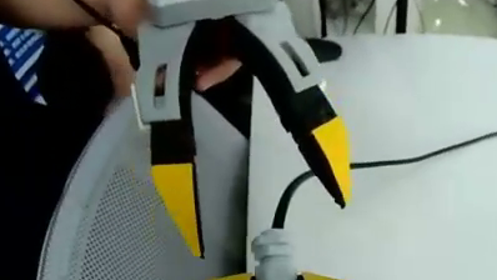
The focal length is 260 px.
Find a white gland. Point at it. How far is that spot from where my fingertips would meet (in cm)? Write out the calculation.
Where the fingertips would meet: at (273, 267), depth ~ 12.5 cm
White gland: at (274, 260), depth ~ 11.3 cm
Forward = object depth - fingertip depth = 11.3 - 12.5 = -1.2 cm
Right of the fingertips ~ 0.0 cm
Down from the fingertips ~ -1.0 cm
Straight-line distance = sqrt(forward**2 + right**2 + down**2) = sqrt((-1.2)**2 + 0.0**2 + (-1.0)**2) = 1.6 cm
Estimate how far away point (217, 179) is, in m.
0.32
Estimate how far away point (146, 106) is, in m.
0.12
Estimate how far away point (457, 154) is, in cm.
30.2
